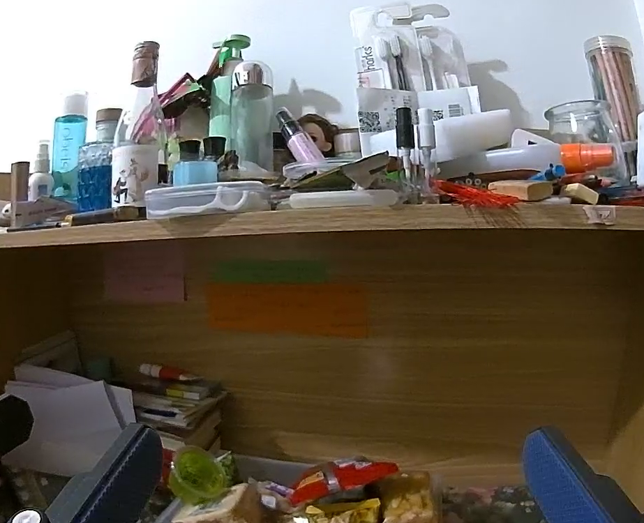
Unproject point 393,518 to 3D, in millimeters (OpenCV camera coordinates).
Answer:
(58, 210, 306)

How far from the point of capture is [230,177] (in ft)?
1.04

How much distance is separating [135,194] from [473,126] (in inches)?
11.05

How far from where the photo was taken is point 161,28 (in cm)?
53.9

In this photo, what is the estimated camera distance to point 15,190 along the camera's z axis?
0.38 metres

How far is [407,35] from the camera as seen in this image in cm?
40.0

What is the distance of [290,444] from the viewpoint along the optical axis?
52.8 cm

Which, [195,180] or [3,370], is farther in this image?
[3,370]

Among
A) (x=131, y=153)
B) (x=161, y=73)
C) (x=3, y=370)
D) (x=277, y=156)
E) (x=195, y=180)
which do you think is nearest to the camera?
(x=195, y=180)

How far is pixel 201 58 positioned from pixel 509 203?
46.8cm

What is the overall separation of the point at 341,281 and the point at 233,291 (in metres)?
0.14

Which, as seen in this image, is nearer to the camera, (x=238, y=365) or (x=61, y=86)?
(x=238, y=365)

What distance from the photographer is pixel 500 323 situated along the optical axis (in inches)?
17.67

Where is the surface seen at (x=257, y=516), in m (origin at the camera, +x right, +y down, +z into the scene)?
(-0.062, 0.228, 0.338)

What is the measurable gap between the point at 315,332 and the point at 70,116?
0.40 meters

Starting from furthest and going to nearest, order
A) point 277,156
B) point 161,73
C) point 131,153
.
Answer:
point 161,73, point 277,156, point 131,153

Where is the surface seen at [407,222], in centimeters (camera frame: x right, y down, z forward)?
(5.1, -2.4, 25.5)

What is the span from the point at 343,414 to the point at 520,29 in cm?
52.2

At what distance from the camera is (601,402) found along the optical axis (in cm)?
41.9

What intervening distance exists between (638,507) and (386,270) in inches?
15.20

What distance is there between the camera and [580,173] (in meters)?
0.26

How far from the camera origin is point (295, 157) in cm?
40.0

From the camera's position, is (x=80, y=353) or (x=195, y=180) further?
(x=80, y=353)
